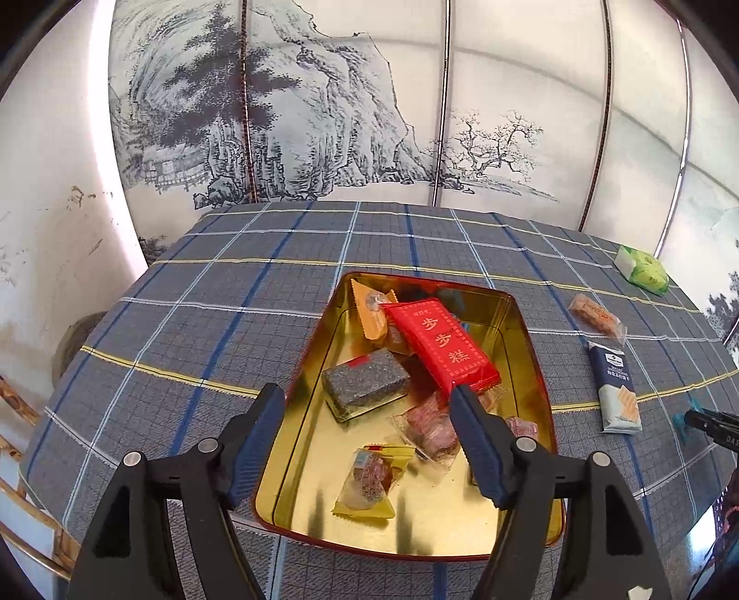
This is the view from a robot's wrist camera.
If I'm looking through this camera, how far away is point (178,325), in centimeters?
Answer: Somewhere near 28.4 cm.
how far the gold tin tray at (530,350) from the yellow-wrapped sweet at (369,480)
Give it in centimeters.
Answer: My estimate is 16.2 cm.
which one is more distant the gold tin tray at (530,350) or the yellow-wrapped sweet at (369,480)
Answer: My answer is the gold tin tray.
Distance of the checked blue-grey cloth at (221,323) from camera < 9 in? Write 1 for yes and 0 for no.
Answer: 0
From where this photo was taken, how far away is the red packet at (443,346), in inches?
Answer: The camera is 8.8 in from the red packet at (443,346).
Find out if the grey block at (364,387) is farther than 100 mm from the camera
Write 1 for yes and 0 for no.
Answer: 1
